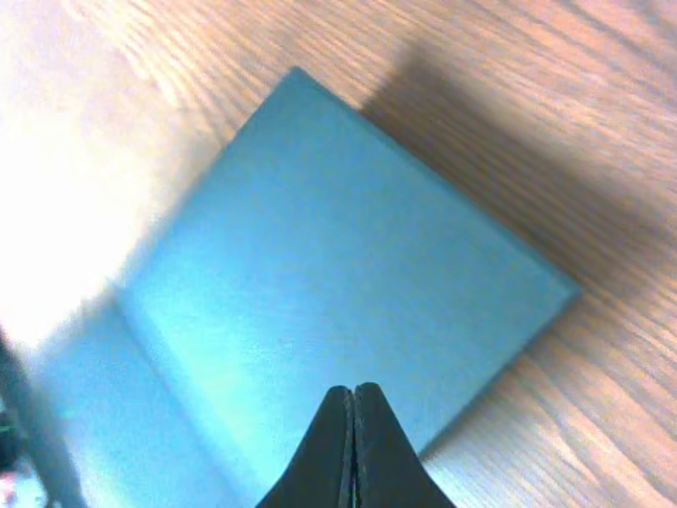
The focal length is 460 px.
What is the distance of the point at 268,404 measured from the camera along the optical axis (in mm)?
256

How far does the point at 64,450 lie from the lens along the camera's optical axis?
0.505 m

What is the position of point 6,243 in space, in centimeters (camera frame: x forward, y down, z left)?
(60.2, -1.4, 43.5)

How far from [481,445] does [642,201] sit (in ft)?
0.563

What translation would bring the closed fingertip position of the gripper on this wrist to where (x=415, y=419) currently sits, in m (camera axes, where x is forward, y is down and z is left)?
(0.117, 0.043, -0.034)

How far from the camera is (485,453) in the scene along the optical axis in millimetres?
281

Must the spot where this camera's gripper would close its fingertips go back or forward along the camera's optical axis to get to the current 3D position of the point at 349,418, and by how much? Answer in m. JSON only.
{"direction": "back", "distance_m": 0.018}

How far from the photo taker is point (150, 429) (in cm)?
43.6

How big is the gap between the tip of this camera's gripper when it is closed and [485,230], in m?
0.137

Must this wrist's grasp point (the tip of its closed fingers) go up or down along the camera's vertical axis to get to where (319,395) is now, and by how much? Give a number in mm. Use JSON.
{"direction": "down", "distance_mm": 40}

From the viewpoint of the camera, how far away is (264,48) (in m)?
0.395

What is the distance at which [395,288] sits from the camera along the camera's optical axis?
223 mm

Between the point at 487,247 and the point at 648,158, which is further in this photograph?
the point at 648,158

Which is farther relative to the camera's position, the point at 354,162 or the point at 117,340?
the point at 117,340

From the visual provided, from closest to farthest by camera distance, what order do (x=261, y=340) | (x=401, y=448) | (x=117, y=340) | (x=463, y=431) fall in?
(x=401, y=448) → (x=261, y=340) → (x=463, y=431) → (x=117, y=340)

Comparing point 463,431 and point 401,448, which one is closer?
point 401,448

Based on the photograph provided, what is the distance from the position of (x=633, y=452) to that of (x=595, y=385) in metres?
0.038

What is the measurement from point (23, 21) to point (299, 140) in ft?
1.968

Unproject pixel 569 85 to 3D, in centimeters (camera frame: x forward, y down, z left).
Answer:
(27.1, -10.2, -13.9)

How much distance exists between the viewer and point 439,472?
294 millimetres

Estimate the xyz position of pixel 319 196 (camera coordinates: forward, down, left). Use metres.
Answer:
(0.250, -0.031, 0.010)

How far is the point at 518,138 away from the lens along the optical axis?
284mm

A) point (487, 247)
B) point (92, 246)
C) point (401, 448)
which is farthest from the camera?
point (92, 246)

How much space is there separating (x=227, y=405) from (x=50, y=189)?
43.5 cm

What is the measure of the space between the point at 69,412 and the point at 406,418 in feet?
1.466

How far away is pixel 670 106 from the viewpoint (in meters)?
0.244

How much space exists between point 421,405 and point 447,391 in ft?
0.049
